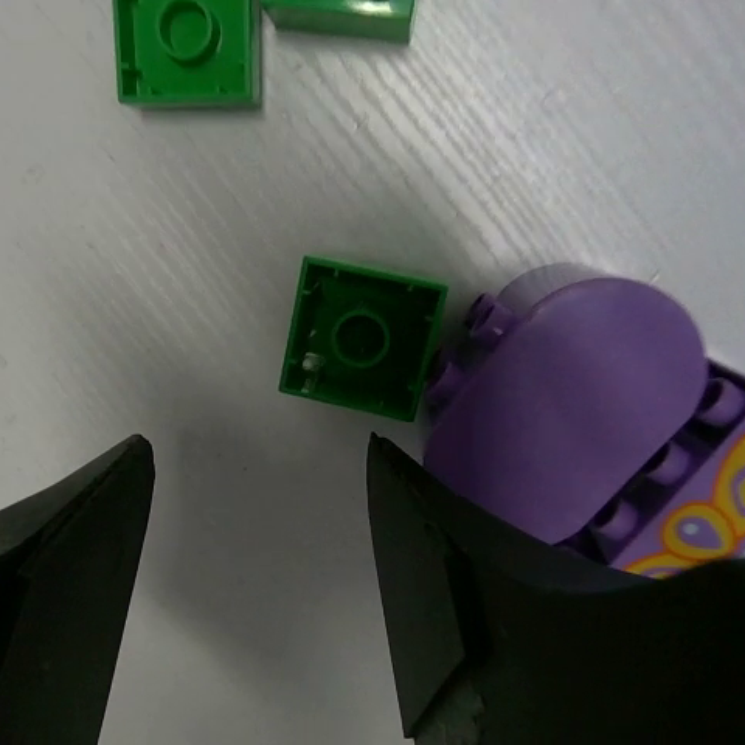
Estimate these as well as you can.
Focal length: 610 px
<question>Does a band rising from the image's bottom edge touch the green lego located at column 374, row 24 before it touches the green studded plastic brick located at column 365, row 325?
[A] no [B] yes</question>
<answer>[A]</answer>
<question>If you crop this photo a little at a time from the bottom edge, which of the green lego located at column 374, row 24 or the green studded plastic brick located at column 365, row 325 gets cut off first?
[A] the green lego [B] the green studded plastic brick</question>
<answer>[B]</answer>
